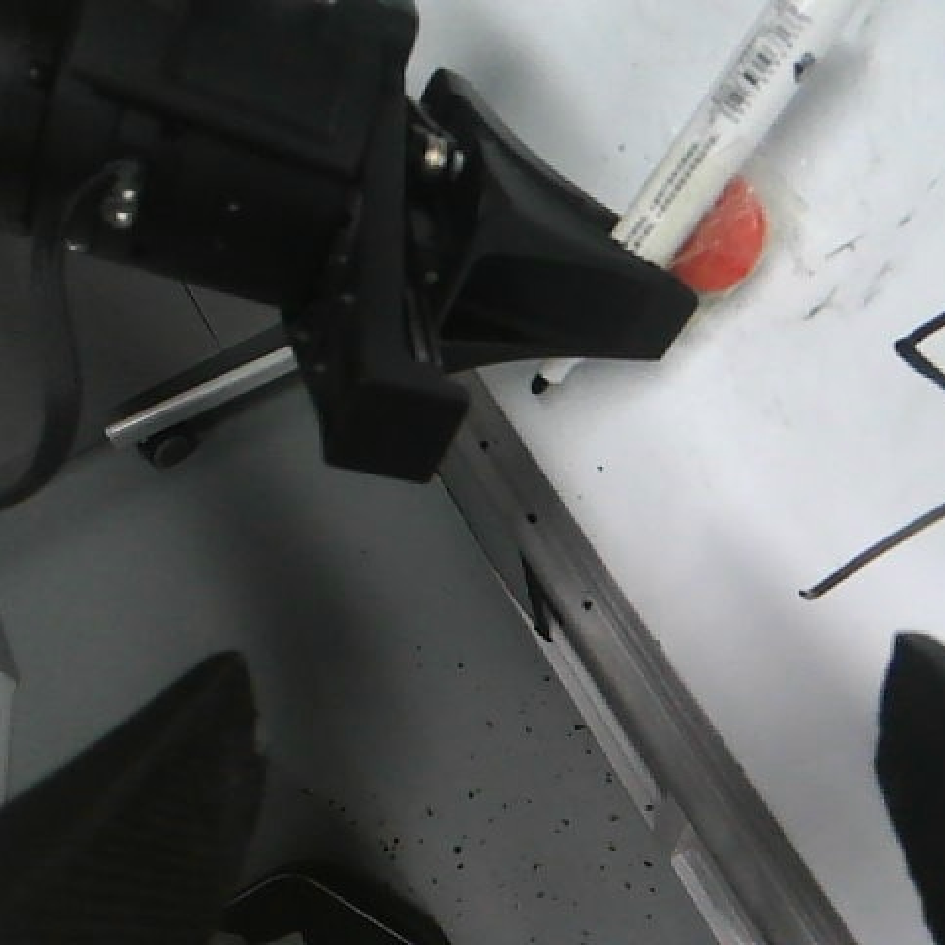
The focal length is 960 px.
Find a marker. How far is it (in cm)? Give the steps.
Pixel: (794, 34)
Opposite edges: (705, 101), (763, 140)
Span in the image = √((763 - 705)² + (140 - 101)²) = 70 px
Real span ≈ 1.6 cm
Depth = focal length · real span / span in the image = 960 · 1.6 / 70 = 21.9 cm
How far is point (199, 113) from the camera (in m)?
0.167
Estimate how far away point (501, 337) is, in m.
0.223
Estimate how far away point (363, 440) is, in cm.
16.3
